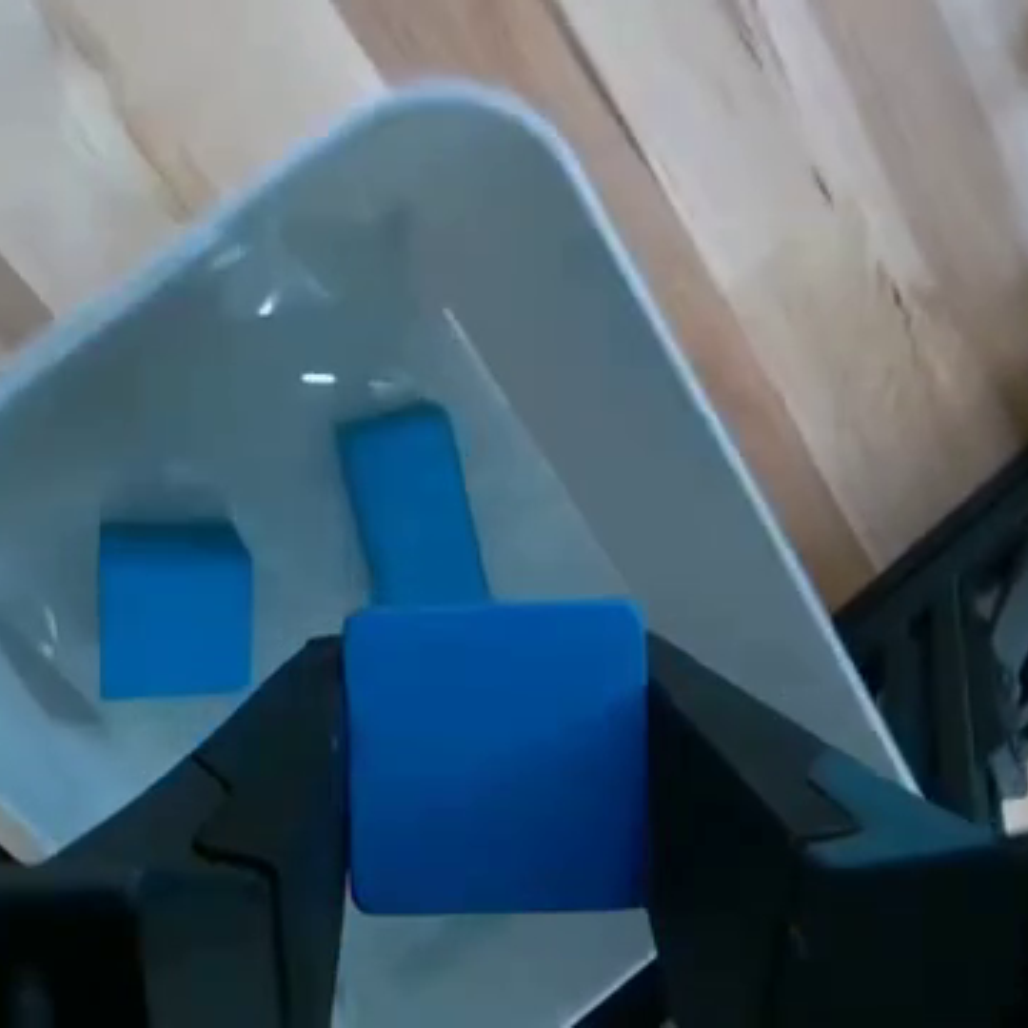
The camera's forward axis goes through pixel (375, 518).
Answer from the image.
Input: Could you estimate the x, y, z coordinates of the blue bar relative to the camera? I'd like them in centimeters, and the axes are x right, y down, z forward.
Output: (0.4, -0.1, 21.2)
